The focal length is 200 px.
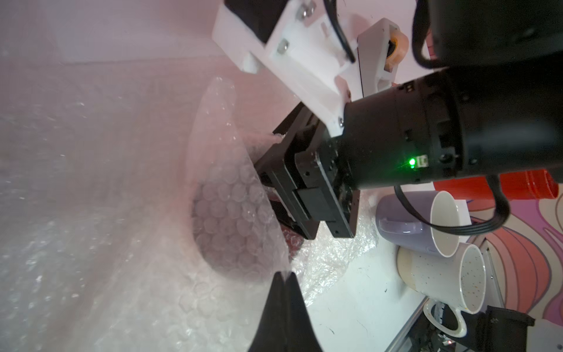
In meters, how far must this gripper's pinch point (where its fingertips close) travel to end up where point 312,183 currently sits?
0.049

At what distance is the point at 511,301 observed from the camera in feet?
1.751

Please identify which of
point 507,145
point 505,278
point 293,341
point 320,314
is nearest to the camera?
point 293,341

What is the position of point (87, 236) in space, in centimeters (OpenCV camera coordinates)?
(-15.5, 4.7, 15.7)

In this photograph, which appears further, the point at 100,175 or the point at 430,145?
the point at 100,175

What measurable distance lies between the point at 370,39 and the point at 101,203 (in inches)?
16.26

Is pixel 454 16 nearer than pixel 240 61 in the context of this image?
Yes

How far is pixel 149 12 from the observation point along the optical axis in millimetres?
193

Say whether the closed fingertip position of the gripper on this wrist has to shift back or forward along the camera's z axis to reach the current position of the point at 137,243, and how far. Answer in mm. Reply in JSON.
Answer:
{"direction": "forward", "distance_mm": 77}

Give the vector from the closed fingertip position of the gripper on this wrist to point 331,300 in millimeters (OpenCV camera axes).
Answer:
(69, 113, 176)

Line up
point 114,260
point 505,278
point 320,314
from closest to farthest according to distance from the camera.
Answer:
point 114,260 → point 320,314 → point 505,278

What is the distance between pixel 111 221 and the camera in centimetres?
16.5

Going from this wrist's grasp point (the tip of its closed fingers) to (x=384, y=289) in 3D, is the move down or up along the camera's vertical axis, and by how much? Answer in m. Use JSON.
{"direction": "down", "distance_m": 0.129}

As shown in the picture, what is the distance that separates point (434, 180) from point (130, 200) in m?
0.225

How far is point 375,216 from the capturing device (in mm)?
330

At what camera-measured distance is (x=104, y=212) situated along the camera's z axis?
163 millimetres

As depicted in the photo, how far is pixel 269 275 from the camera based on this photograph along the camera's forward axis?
113 mm

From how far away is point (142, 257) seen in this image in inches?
6.79

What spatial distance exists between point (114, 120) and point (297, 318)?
0.205 m

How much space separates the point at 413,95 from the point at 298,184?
2.88 inches

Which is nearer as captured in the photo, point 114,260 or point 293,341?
point 293,341

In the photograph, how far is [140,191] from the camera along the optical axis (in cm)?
17.6

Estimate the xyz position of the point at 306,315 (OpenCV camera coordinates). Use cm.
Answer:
(0.9, 4.6, 6.9)

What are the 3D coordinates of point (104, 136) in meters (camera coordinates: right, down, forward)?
(-0.151, -0.030, 0.167)

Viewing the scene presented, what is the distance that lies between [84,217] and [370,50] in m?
0.417

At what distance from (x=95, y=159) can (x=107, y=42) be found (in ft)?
0.324

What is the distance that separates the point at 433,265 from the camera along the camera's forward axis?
0.948 ft
